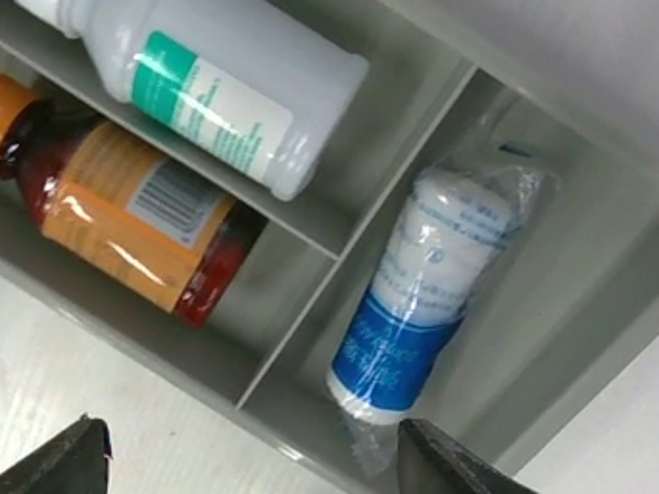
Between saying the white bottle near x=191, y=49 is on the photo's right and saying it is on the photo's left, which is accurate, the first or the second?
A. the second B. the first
A. the second
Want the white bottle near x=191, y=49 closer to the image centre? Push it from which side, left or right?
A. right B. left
B. left
